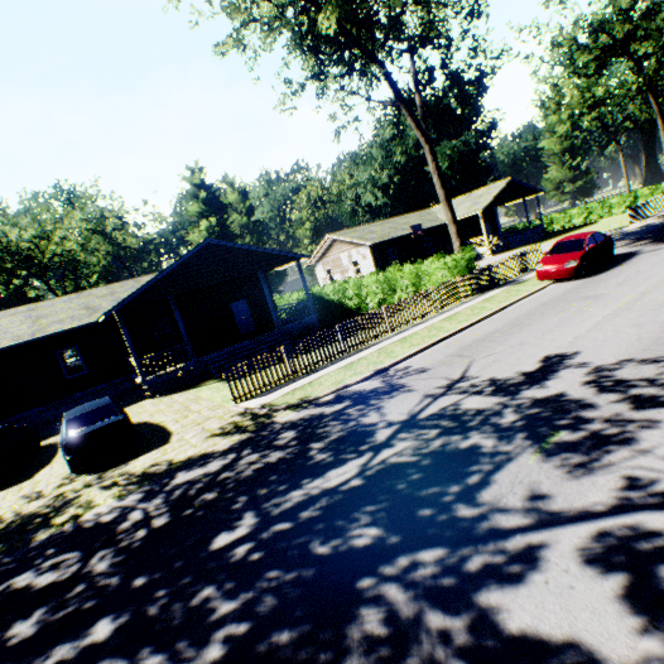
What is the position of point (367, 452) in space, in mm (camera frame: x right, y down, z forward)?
(687, 2302, 7635)

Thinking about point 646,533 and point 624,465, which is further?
point 624,465

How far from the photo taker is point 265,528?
20.4 feet

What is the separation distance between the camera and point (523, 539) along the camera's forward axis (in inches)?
178

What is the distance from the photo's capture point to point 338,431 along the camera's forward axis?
29.6 feet

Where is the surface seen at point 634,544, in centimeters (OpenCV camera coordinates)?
(308, 217, 405)

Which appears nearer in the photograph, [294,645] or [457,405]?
[294,645]

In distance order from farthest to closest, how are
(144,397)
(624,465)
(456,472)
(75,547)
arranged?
(144,397), (75,547), (456,472), (624,465)

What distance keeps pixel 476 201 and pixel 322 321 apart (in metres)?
22.4

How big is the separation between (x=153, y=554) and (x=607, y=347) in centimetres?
1003

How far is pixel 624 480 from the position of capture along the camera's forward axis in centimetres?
496

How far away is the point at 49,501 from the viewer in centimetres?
1007

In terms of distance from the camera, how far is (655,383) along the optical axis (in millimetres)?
6993

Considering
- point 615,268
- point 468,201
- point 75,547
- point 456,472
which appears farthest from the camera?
point 468,201

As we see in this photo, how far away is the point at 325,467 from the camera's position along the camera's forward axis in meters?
7.56

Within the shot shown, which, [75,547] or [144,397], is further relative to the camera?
[144,397]

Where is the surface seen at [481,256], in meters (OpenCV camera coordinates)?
(14.76, -7.35, 39.87)

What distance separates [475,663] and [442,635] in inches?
14.8

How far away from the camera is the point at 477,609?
3.87 metres

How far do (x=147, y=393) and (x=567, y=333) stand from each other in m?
17.7

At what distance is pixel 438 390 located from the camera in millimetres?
9652

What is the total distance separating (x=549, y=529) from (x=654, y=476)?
1566mm

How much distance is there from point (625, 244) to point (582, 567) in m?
24.1
